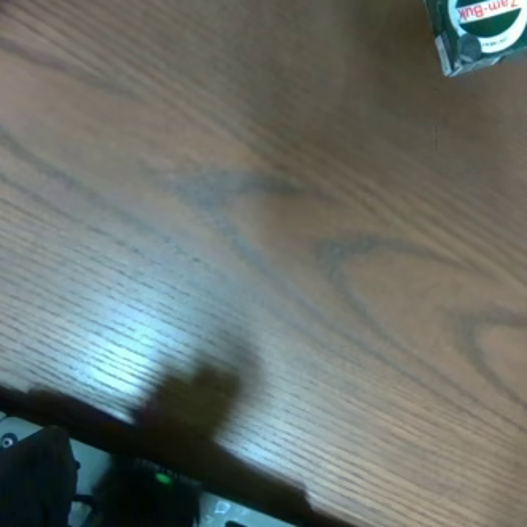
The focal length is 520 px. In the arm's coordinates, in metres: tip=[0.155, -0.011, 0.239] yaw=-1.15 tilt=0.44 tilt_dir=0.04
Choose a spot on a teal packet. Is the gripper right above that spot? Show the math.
Teal packet: at (486, 27)
Where the gripper would land: (251, 306)
Gap right in the image ≈ 0.144 m
Gap up in the image ≈ 0.179 m
Image right, in the arm's axes = (cos(yaw), sin(yaw)) = (cos(-1.15), sin(-1.15)) = (0.408, -0.913)
Image up, in the arm's axes = (-sin(yaw), cos(yaw)) = (0.913, 0.408)
Move = gap right × image right + gap up × image up = 0.144 × (0.408, -0.913) + 0.179 × (0.913, 0.408) = (0.222, -0.058) m
Goal = tip + move = (0.155, -0.011) + (0.222, -0.058) = (0.377, -0.069) m
Length of the move = √(0.222² + (-0.058)²) = 0.229 m
Lined up (within 0.02 m)? 0.229 ≥ 0.02, so no
